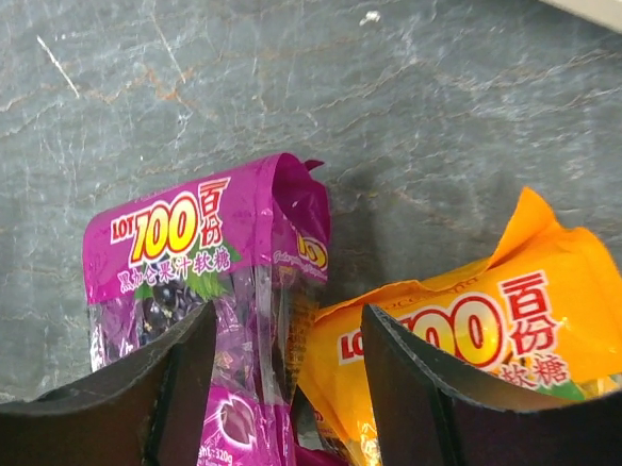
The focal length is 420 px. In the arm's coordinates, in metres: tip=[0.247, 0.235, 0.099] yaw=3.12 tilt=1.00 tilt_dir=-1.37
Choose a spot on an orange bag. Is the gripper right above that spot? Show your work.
Orange bag: pixel (541, 314)
Where the gripper would land: (311, 311)
Gap right in the picture ≈ 0.085 m
Gap up in the picture ≈ -0.001 m
Picture right, in the arm's axes = (cos(yaw), sin(yaw)) = (cos(3.12), sin(3.12)) = (-1.000, 0.022)
Picture up, in the arm's axes = (-sin(yaw), cos(yaw)) = (-0.022, -1.000)
Move = gap right × picture right + gap up × picture up = 0.085 × (-1.000, 0.022) + (-0.001) × (-0.022, -1.000) = (-0.085, 0.003) m
New position = tip + move = (0.247, 0.235) + (-0.085, 0.003) = (0.162, 0.238) m
Distance to move = √((-0.085)² + 0.003²) = 0.085 m
Lined up (within 0.02 m)? 0.085 ≥ 0.02, so no
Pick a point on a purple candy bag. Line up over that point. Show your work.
Purple candy bag: pixel (235, 238)
Where the gripper would land: (311, 311)
Gap right in the picture ≈ -0.027 m
Gap up in the picture ≈ 0.030 m
Picture right, in the arm's axes = (cos(yaw), sin(yaw)) = (cos(3.12), sin(3.12)) = (-1.000, 0.022)
Picture up, in the arm's axes = (-sin(yaw), cos(yaw)) = (-0.022, -1.000)
Move = gap right × picture right + gap up × picture up = -0.027 × (-1.000, 0.022) + 0.030 × (-0.022, -1.000) = (0.026, -0.031) m
New position = tip + move = (0.247, 0.235) + (0.026, -0.031) = (0.273, 0.204) m
Distance to move = √(0.026² + (-0.031)²) = 0.040 m
Lined up to begin with (within 0.02 m)? 0.040 ≥ 0.02, so no
